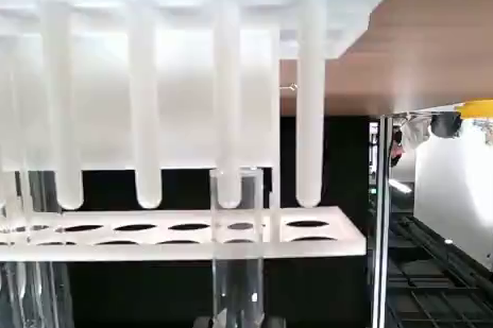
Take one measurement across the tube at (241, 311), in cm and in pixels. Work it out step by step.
Actual span: about 1.7 cm
Edges: (214, 311), (262, 311)
Apparent span = 262 - 214 = 48 px
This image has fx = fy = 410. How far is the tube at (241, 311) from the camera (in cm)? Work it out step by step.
Distance from the camera = focal length * actual span / apparent span = 410 * 1.7 / 48 = 14.5 cm
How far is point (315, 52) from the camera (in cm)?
13.4
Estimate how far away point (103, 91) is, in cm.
17.9
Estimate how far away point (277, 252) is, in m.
0.169
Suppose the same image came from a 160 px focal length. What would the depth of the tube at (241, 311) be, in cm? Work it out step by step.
Distance from the camera = focal length * actual span / apparent span = 160 * 1.7 / 48 = 5.7 cm
